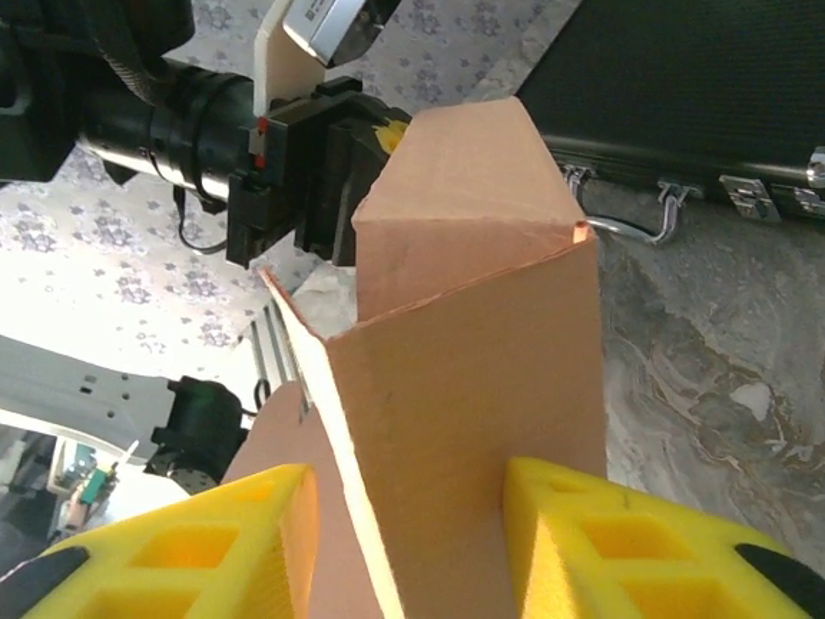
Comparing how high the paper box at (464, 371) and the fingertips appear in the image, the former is higher.
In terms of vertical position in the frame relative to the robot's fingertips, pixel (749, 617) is further down.
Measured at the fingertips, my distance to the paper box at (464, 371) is 2.5 cm.
